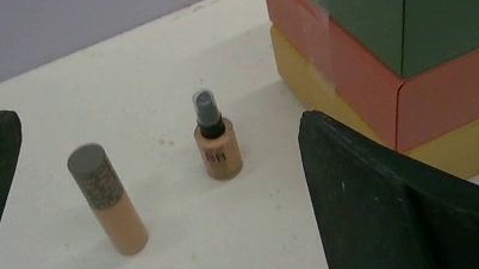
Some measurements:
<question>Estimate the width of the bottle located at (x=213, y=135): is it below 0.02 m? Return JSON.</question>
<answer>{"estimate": false}</answer>
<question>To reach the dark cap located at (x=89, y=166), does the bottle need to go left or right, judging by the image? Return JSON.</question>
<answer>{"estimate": "left"}</answer>
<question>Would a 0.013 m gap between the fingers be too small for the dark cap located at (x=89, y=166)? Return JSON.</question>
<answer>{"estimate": true}</answer>
